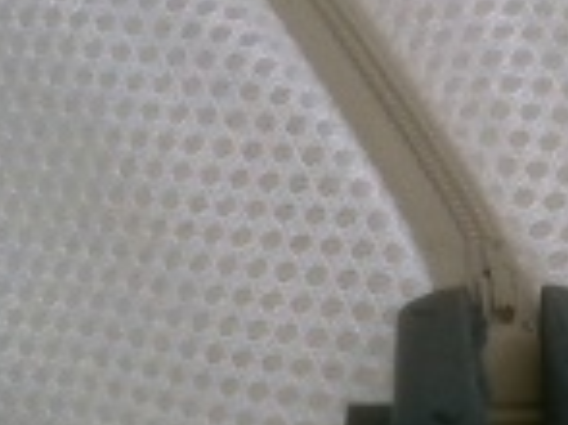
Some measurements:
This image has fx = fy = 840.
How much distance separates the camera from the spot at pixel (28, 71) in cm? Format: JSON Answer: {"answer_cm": 12.5}
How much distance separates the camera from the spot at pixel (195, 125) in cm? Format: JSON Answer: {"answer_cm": 10.9}
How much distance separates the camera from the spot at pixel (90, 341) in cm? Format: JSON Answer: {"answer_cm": 10.6}
